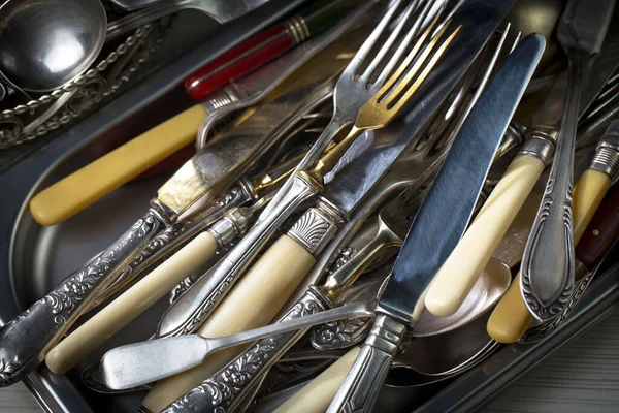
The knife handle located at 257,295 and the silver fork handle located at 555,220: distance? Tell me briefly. 12 cm or so.
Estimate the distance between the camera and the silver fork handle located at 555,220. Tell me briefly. Approximately 43 cm.
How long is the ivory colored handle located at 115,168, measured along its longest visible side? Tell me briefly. That's around 9 cm.
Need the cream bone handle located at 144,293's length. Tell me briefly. Roughly 10 cm at its longest.
